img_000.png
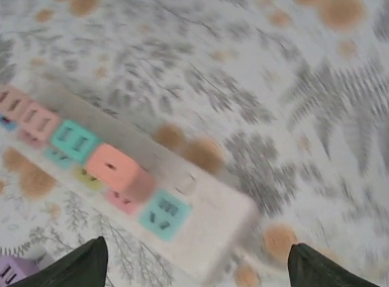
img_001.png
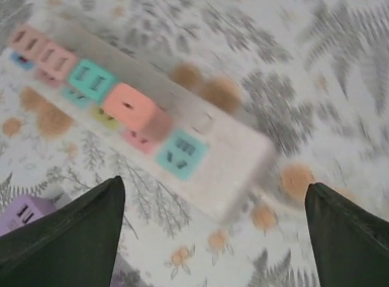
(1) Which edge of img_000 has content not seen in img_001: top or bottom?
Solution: top
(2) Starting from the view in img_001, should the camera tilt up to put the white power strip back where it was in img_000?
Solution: yes
